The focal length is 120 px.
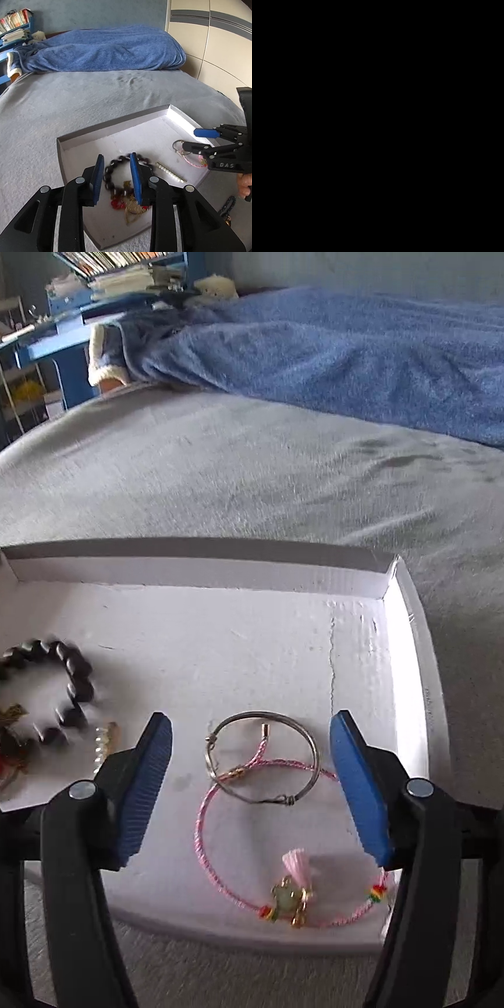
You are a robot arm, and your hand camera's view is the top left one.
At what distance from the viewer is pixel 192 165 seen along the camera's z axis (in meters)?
0.208

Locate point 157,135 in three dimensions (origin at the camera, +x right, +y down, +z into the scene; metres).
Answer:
(0.071, 0.022, 0.263)

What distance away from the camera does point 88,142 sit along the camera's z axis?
229mm

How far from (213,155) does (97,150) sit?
0.644ft

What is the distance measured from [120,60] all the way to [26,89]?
0.603m

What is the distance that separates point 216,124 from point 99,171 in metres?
0.431

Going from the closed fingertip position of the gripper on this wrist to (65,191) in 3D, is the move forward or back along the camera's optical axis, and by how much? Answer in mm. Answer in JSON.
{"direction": "back", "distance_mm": 70}

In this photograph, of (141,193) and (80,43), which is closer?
(141,193)

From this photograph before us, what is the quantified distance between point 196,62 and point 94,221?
68.63 inches

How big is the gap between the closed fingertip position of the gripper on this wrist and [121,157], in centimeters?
7.5

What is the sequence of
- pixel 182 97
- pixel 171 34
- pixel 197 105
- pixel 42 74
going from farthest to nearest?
pixel 171 34 → pixel 42 74 → pixel 182 97 → pixel 197 105

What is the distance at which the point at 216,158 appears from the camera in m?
0.120

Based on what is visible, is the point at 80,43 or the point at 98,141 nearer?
the point at 98,141

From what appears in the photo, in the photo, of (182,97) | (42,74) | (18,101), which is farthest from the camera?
(42,74)

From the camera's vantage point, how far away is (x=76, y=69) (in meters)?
0.660

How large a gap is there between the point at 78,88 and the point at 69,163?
329 millimetres

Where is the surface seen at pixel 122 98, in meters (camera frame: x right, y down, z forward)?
(-0.013, -0.090, 0.388)

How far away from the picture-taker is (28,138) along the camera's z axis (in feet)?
0.691

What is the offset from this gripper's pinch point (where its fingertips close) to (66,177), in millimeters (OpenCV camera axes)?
(-75, 37, 15)

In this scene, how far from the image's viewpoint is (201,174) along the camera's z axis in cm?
19.1

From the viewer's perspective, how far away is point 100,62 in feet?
2.286

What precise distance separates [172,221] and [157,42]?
1038 millimetres

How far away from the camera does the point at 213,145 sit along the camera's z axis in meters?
0.218

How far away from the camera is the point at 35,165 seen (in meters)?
0.168

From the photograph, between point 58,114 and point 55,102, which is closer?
point 58,114

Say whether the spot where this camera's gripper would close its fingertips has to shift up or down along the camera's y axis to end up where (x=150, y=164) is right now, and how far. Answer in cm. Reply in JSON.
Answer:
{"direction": "down", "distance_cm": 3.1}

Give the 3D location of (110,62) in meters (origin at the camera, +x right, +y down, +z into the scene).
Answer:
(-0.097, -0.427, 0.716)
